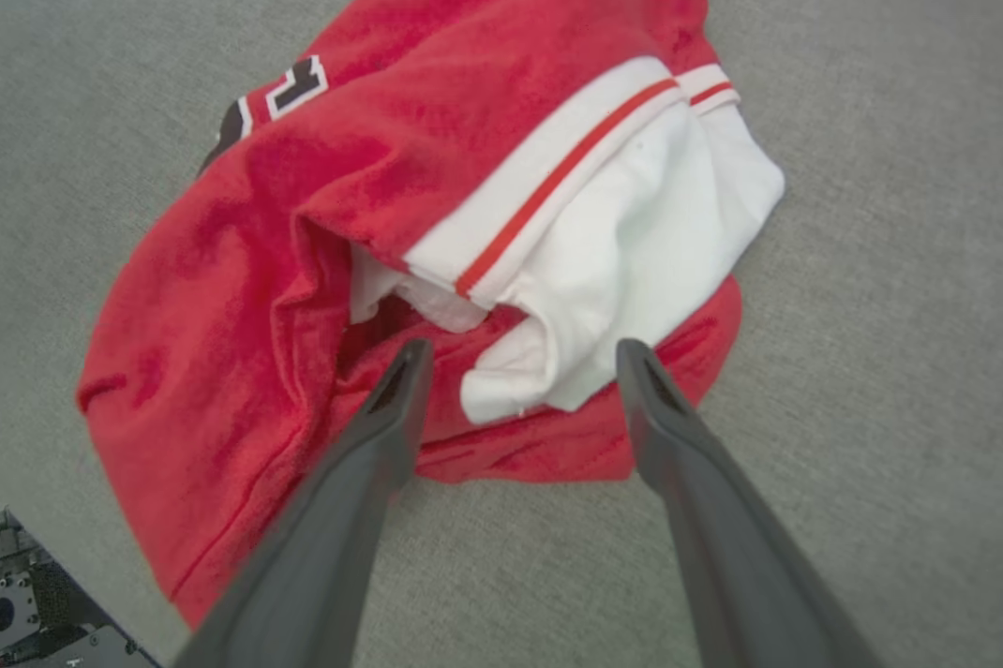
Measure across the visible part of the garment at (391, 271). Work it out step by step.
Physical size ≈ 20.9 cm
Endpoints: (80, 380), (756, 144)
Size in pixels = √((756 - 80)² + (380 - 144)²) = 716 px
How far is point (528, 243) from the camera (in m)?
0.103
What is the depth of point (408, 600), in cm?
14.3
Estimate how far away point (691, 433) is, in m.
0.077
